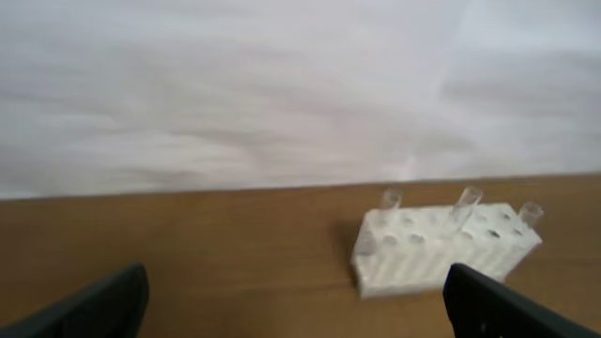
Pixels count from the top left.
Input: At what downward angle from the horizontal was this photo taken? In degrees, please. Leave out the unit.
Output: 39
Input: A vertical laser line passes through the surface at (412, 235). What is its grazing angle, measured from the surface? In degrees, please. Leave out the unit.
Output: 81
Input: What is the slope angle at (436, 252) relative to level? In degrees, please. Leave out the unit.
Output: 88
